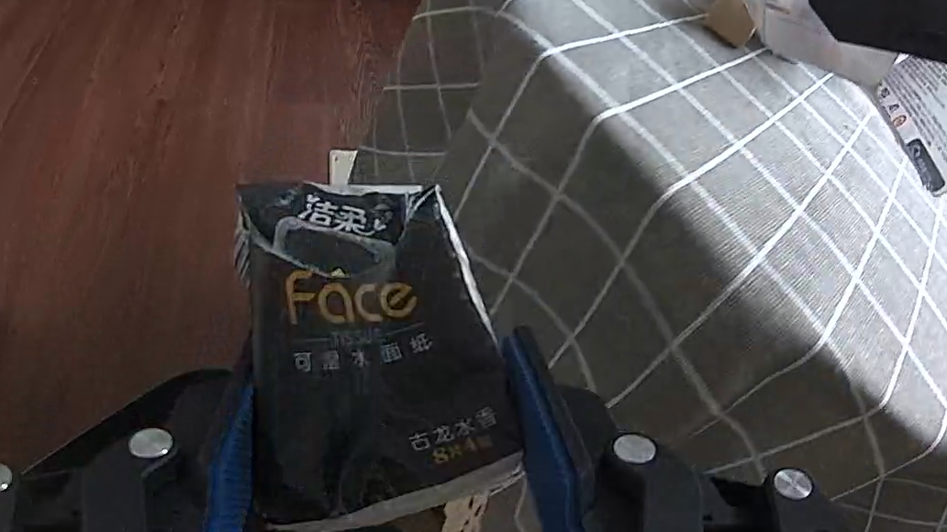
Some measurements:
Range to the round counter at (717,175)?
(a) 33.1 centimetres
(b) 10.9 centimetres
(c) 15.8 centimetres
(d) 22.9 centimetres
(c)

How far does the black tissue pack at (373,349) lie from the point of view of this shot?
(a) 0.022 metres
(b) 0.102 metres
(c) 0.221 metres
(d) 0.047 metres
(b)

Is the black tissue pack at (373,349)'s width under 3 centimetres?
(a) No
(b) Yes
(a)

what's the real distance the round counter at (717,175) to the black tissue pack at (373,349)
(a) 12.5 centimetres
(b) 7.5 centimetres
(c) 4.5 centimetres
(a)

